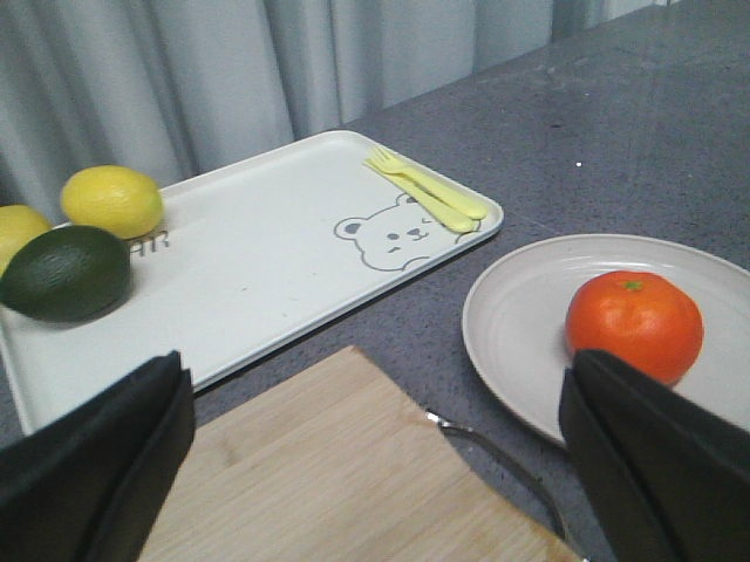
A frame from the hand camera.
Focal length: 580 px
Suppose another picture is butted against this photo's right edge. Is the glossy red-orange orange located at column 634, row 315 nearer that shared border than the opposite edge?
yes

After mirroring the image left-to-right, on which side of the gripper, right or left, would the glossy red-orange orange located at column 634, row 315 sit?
left

